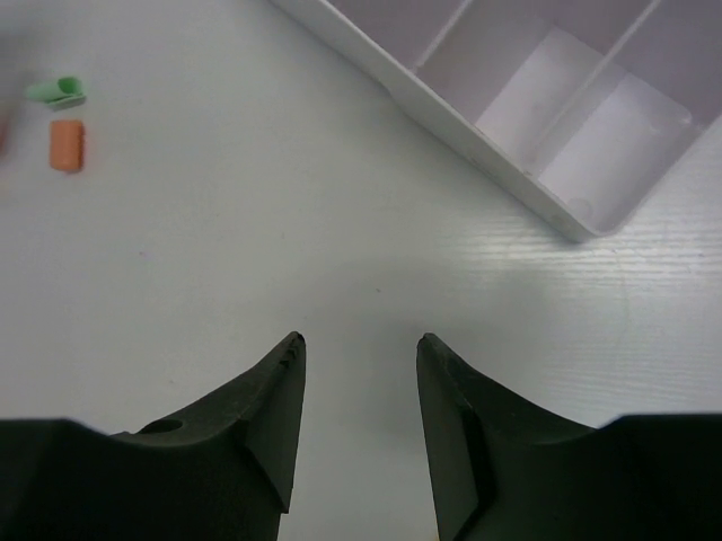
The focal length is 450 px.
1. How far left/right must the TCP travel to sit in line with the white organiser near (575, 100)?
Right by 11.9cm.
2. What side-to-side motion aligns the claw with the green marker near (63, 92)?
Left by 24.6cm.
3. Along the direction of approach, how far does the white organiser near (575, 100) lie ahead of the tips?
15.0cm.
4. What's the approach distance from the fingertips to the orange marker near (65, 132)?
24.6cm.
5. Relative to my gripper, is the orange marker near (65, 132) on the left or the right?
Left.
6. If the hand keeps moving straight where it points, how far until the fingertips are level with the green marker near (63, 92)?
27.3cm.
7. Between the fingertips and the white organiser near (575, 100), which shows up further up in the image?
The white organiser near (575, 100).
